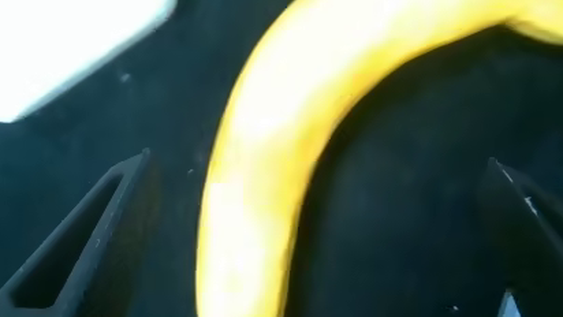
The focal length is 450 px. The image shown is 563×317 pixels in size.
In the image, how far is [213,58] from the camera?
6.12 inches

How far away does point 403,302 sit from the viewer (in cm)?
16.9

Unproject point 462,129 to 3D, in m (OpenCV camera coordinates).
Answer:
(0.062, -0.010, 0.152)

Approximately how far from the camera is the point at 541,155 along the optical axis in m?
0.150

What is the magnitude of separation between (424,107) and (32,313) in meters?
0.127

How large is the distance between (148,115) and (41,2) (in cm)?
4.8

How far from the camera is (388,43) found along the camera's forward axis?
0.394ft

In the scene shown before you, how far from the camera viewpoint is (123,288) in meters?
0.096

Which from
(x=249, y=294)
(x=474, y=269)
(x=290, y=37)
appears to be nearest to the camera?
(x=290, y=37)

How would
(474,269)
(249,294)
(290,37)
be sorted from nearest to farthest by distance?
(290,37) < (249,294) < (474,269)

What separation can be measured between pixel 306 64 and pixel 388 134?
4.8 cm

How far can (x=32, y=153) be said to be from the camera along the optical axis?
0.176 m

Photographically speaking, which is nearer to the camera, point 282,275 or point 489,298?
point 282,275

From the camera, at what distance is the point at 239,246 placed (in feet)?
0.451

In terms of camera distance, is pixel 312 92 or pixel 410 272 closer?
pixel 312 92

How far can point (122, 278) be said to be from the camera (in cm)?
9.5

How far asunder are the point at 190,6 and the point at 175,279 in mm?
104

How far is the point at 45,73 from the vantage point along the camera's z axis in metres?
0.145

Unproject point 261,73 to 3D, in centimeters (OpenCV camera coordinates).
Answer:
(-0.5, -2.3, 12.4)

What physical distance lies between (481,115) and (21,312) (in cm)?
14.1

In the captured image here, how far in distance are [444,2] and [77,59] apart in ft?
0.364

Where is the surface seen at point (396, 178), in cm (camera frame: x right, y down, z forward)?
(4.1, 0.7, 15.8)

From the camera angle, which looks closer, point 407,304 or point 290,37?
point 290,37
